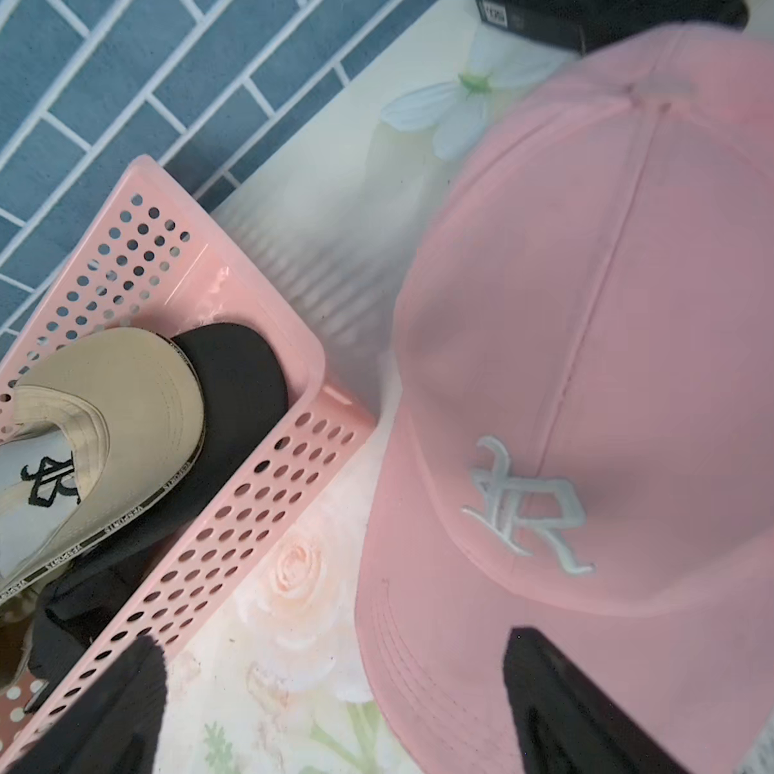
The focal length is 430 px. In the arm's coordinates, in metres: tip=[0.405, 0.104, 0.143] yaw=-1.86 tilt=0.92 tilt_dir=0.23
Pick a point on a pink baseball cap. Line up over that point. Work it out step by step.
Pink baseball cap: at (637, 334)
Where the gripper would land: (485, 596)
Error right in the image ≈ 0.069 m
Error up in the image ≈ 0.067 m
Image right, in the arm's axes = (cos(yaw), sin(yaw)) = (cos(-1.86), sin(-1.86)) = (-0.285, -0.958)
Image up, in the arm's axes = (-sin(yaw), cos(yaw)) = (0.958, -0.285)
Move = error right × image right + error up × image up = 0.069 × (-0.285, -0.958) + 0.067 × (0.958, -0.285) = (0.045, -0.085) m
New position = tip + move = (0.405, 0.104) + (0.045, -0.085) = (0.450, 0.019) m
Length of the move = √(0.045² + (-0.085)²) = 0.096 m
Lined up before moving (within 0.02 m)? 0.096 ≥ 0.02, so no
